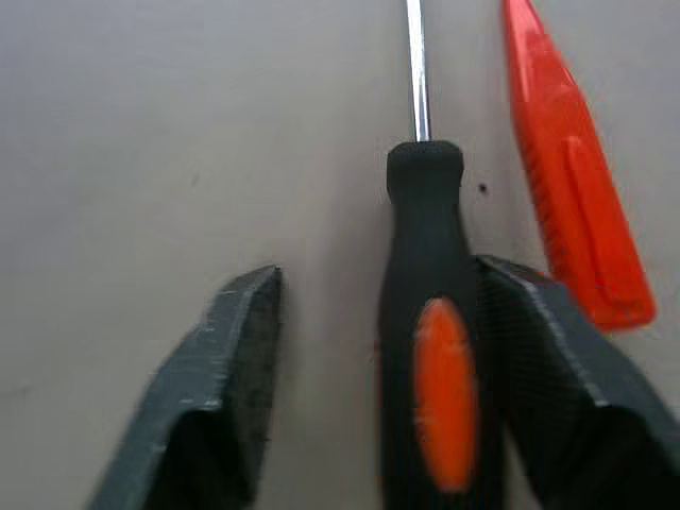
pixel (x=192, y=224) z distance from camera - 10.3 cm
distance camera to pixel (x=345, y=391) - 8.8 cm
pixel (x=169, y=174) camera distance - 10.8 cm
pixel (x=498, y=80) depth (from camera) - 11.3 cm
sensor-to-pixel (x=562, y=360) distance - 6.3 cm
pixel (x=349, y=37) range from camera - 11.9 cm
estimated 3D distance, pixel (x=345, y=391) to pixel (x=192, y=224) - 5.4 cm
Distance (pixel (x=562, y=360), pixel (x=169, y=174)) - 9.8 cm
